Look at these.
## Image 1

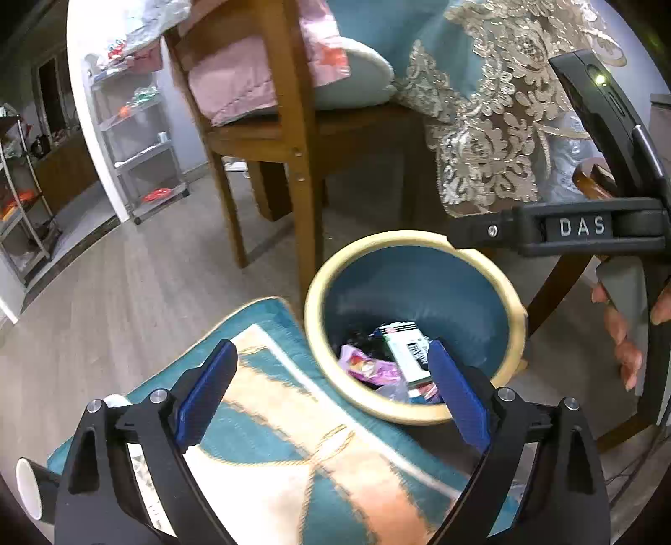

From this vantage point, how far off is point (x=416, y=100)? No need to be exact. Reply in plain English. About 341 millimeters from the camera.
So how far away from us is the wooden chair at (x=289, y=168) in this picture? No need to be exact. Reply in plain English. Approximately 350 millimeters.
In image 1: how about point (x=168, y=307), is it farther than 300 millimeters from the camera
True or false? True.
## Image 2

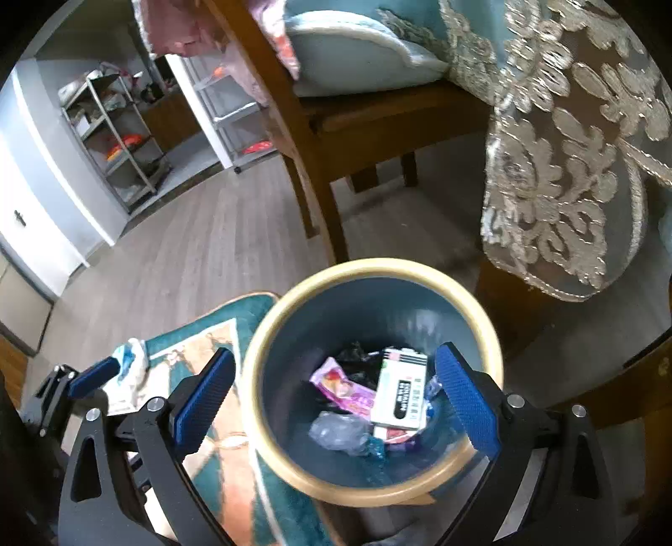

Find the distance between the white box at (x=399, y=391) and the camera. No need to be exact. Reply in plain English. It's about 352 millimeters away.
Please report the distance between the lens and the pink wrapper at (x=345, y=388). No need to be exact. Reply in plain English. Roughly 361 millimeters from the viewpoint.
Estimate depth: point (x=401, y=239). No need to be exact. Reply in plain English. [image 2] Roughly 672 millimeters.
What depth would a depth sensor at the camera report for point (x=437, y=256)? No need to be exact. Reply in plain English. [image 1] The depth is 358 millimeters.
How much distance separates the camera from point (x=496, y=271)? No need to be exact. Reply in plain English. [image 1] 296 millimeters or so.
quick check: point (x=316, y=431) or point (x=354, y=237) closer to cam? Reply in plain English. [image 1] Point (x=316, y=431) is nearer.
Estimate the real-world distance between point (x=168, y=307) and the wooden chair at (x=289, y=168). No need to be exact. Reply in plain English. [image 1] My estimate is 570 millimeters.
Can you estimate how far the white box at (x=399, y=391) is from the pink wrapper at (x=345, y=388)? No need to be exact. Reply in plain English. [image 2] approx 82 millimeters
